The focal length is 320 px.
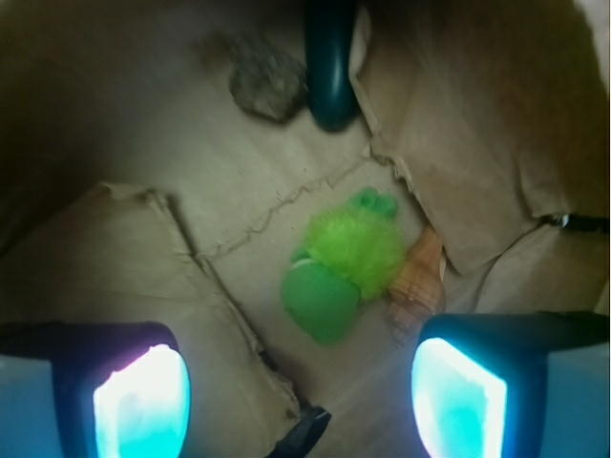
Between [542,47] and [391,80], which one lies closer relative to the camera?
[542,47]

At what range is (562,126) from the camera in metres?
0.130

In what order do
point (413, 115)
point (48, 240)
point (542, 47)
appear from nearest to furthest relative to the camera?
1. point (542, 47)
2. point (48, 240)
3. point (413, 115)

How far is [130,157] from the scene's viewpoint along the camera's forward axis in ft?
0.490

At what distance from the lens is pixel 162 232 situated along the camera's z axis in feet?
0.472

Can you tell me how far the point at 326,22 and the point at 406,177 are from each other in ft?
0.261

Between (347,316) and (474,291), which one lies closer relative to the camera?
(347,316)

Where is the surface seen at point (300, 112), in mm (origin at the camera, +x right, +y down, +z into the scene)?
(5, -61, 157)

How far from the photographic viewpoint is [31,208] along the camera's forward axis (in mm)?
138

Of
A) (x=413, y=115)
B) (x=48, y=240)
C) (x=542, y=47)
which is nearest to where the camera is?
(x=542, y=47)

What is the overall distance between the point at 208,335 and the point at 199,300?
0.017 metres

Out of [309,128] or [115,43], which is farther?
[309,128]

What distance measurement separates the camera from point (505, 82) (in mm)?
147

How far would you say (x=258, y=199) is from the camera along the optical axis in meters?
0.156

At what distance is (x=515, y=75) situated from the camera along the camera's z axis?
0.462 ft

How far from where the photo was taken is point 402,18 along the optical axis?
150mm

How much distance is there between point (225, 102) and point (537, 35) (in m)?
0.138

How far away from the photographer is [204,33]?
0.462ft

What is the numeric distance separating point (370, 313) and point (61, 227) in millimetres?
152

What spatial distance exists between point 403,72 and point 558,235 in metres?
0.110

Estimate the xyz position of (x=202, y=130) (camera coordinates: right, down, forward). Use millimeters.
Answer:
(-43, -51, 153)

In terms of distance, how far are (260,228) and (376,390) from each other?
10.2 centimetres

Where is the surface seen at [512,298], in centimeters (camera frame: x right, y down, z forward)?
(10.9, 3.2, 14.9)
